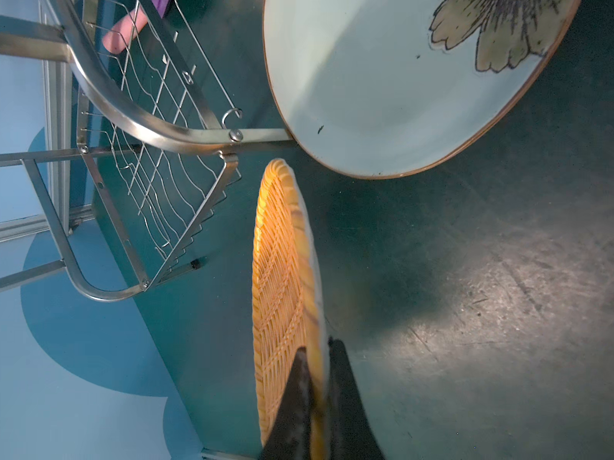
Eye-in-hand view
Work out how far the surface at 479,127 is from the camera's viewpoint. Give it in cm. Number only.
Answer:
14.0
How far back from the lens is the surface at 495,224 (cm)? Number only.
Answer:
16.9
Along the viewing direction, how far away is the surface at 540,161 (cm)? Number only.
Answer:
14.6
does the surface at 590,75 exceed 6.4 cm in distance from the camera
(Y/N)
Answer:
Y
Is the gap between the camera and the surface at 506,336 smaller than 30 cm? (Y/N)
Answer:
Y
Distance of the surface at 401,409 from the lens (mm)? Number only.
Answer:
268
